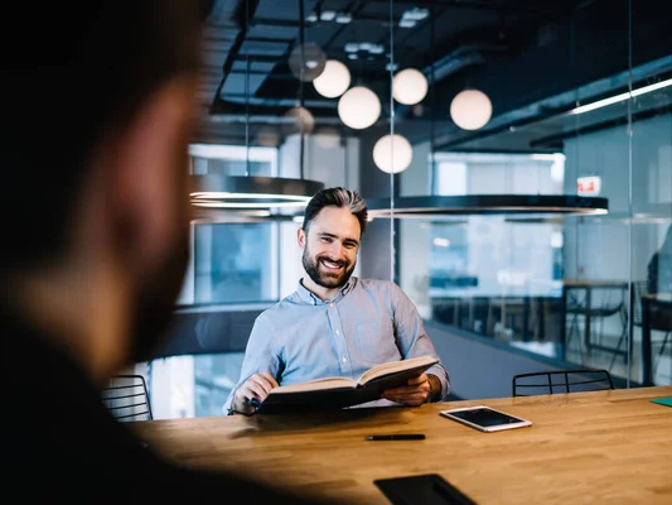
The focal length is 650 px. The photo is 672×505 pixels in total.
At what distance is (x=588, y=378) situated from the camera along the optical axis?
5482mm

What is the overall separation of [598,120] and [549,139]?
89cm

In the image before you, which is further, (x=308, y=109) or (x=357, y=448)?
(x=308, y=109)

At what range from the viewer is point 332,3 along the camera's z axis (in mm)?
5969

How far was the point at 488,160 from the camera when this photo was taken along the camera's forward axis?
8.16 m

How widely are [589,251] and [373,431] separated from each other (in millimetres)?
5267

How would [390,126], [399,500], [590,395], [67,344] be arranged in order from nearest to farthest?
[67,344], [399,500], [590,395], [390,126]

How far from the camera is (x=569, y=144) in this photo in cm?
652

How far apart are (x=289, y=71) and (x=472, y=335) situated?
3366 mm

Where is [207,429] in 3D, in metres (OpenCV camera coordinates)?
(-0.40, 0.54, 2.01)

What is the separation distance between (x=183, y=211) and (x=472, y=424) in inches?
75.5

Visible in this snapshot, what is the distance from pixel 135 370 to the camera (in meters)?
0.32

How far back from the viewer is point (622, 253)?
18.9 feet

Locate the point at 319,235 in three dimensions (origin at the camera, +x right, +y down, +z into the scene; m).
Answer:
(-0.07, -0.08, 2.93)

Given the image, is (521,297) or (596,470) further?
(521,297)

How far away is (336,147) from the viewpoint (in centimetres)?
558

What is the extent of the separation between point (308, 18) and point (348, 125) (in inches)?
50.7

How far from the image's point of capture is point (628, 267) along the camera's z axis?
552 centimetres

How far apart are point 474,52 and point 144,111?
7206mm

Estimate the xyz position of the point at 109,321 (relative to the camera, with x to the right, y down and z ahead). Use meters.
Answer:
(-0.09, 0.03, 0.27)

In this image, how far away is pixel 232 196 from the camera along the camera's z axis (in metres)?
3.12

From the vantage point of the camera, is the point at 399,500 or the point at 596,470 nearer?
the point at 399,500

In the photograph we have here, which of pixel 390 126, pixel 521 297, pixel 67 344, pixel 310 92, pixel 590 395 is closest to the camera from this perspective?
pixel 67 344
